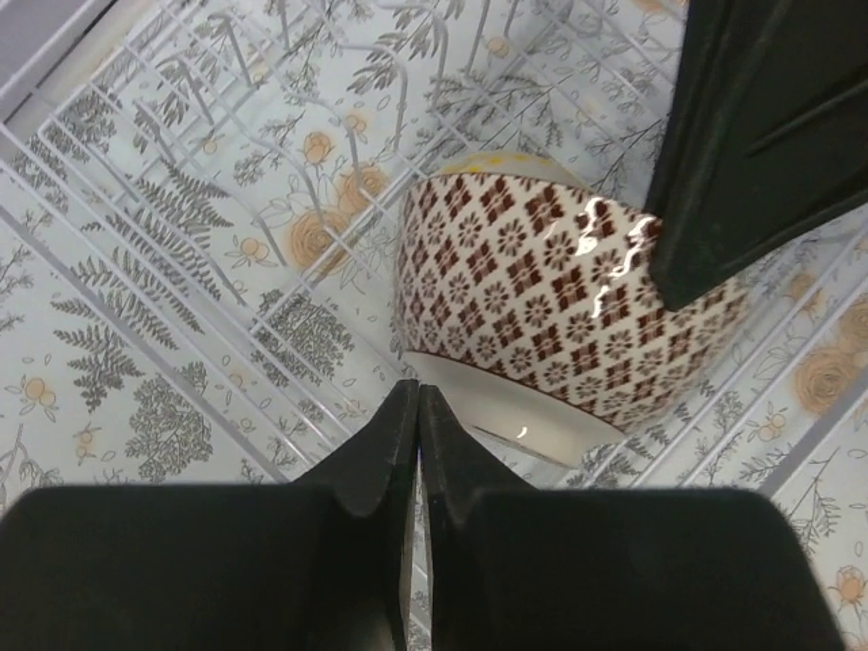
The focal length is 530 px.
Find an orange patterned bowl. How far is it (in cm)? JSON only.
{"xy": [532, 315], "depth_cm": 13.1}
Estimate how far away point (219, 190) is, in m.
0.322
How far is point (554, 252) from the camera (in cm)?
12.8
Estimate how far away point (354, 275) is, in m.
0.319
